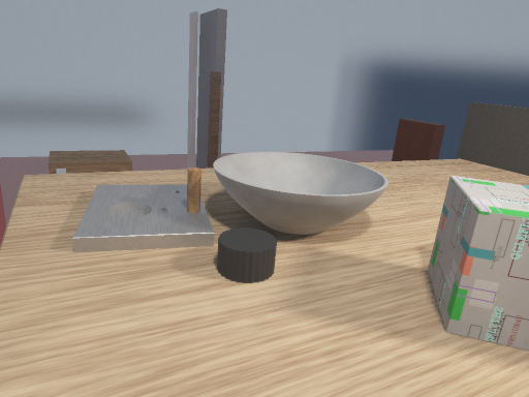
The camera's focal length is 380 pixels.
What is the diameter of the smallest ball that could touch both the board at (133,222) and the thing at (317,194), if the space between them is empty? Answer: 1.3 cm
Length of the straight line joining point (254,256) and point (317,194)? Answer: 8.2 cm
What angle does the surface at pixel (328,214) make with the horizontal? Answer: 50°
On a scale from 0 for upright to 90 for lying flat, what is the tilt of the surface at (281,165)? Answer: 35°
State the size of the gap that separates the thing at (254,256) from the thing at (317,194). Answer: 2.5 cm
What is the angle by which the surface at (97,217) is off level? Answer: 0°
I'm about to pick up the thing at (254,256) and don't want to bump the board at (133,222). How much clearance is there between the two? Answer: 2.6 cm
